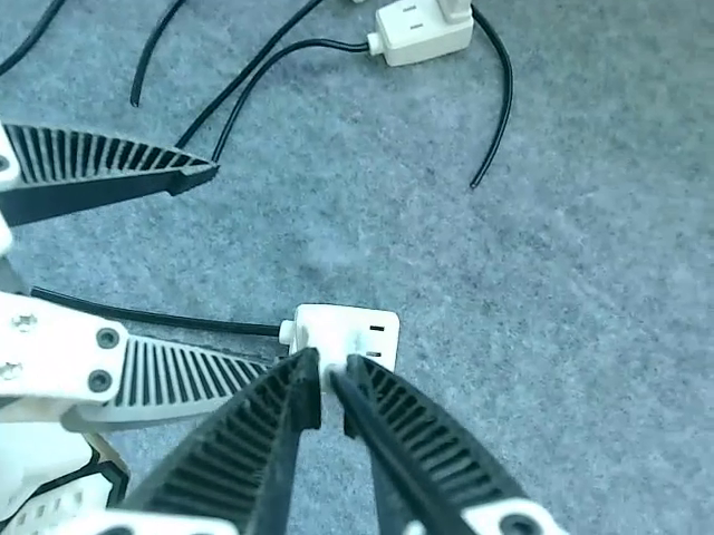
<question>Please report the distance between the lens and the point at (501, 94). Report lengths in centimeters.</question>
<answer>27.7 centimeters.</answer>
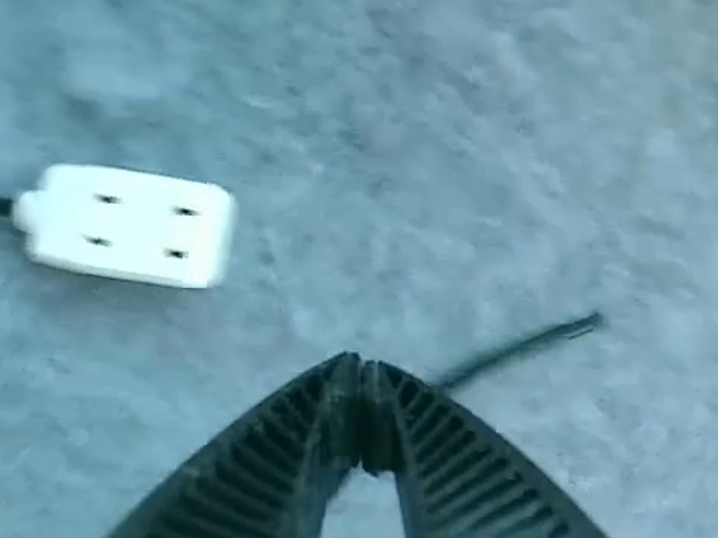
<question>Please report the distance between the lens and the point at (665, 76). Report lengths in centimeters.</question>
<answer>22.0 centimeters.</answer>
